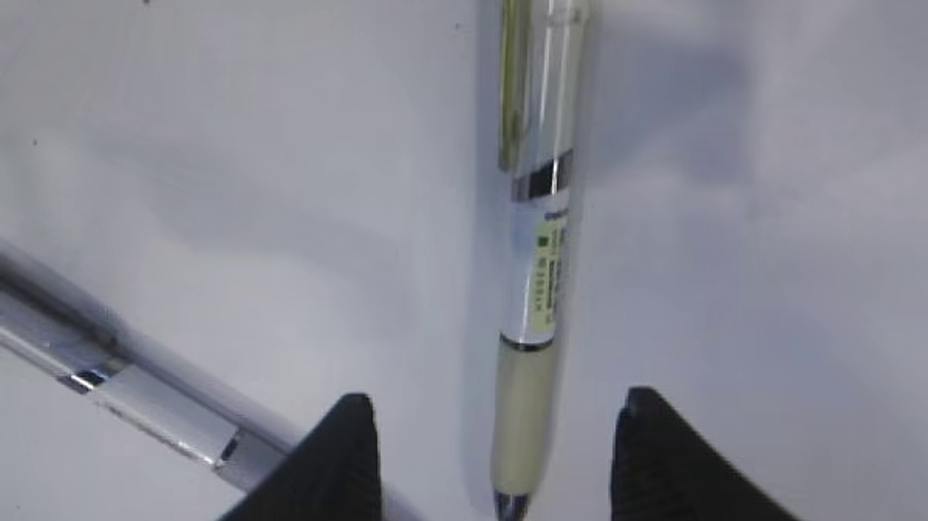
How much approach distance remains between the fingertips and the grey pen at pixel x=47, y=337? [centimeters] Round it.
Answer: 6 centimetres
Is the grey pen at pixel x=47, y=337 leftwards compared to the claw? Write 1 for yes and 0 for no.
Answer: 1
